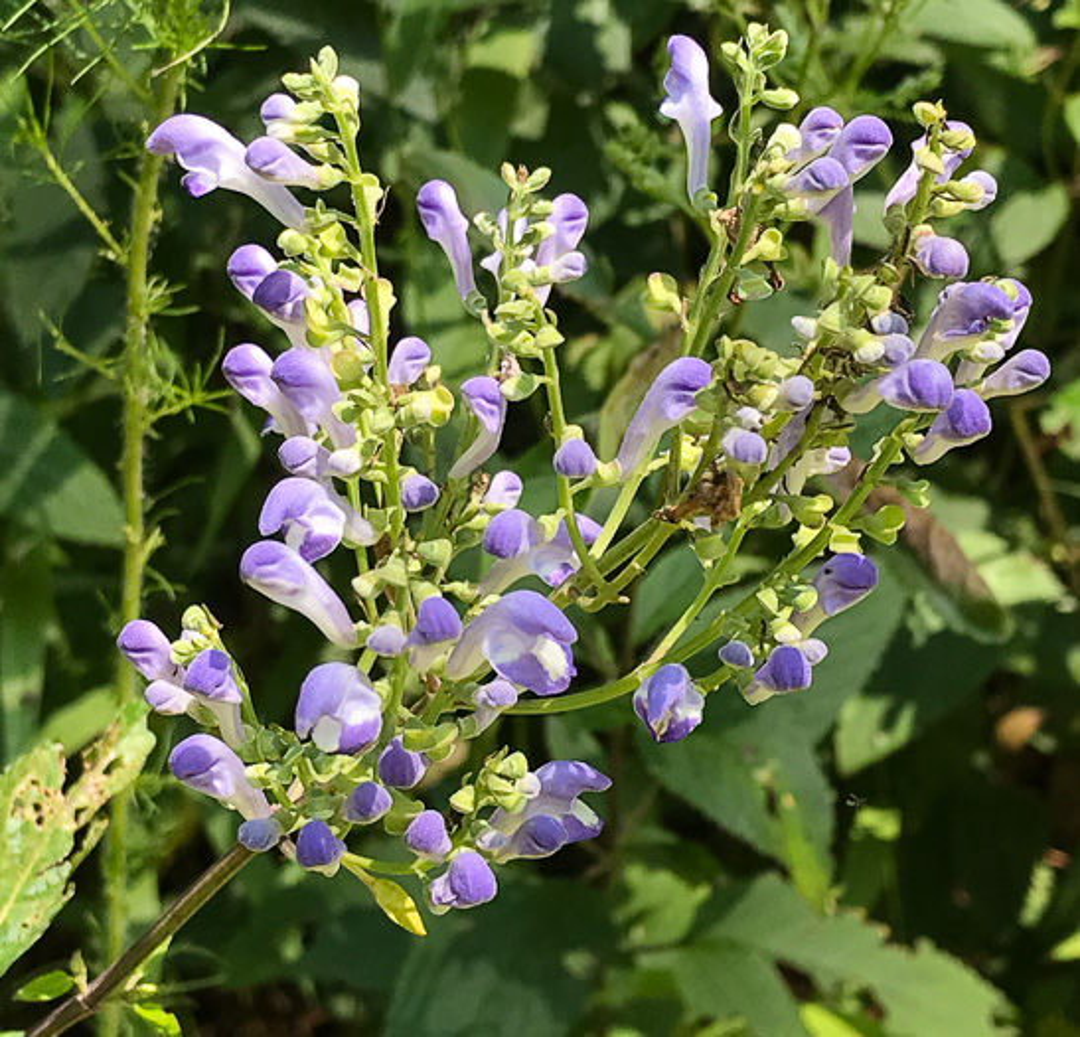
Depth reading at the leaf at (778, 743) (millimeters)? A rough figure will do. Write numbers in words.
three hundred forty-six millimetres
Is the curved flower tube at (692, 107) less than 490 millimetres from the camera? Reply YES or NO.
YES
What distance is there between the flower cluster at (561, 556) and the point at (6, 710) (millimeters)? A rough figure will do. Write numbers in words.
one hundred forty-seven millimetres
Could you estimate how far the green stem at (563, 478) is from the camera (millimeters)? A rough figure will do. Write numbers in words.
two hundred thirty-one millimetres
